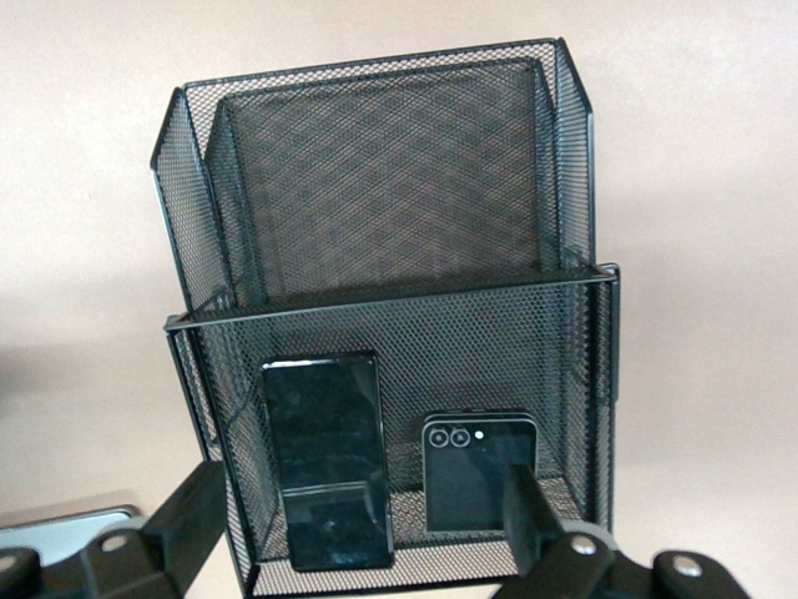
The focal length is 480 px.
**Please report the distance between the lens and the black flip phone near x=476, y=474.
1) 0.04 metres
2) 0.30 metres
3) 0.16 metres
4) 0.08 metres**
2)

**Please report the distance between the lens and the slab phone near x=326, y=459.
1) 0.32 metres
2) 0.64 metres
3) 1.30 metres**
1)

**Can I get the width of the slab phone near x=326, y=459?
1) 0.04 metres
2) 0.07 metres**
2)

